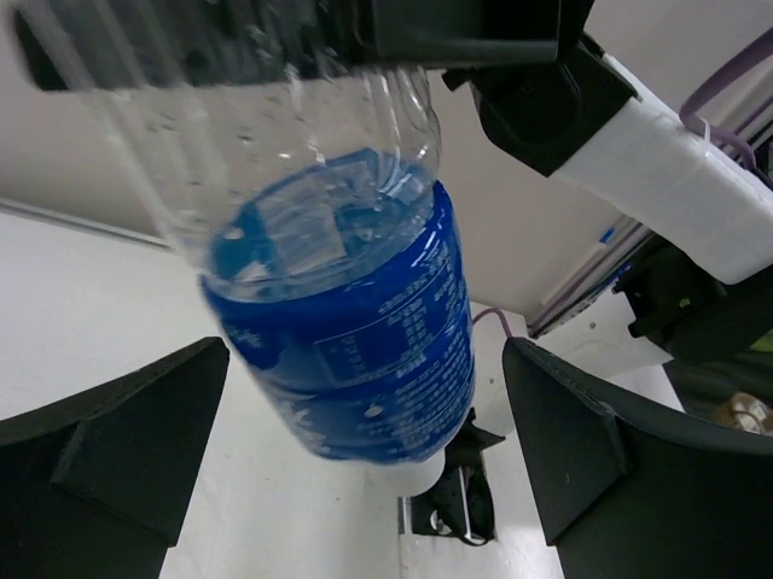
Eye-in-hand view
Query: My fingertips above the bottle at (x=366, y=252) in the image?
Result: no
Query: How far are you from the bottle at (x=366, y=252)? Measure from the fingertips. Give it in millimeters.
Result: 61 millimeters
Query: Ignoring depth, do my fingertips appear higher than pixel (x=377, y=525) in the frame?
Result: yes
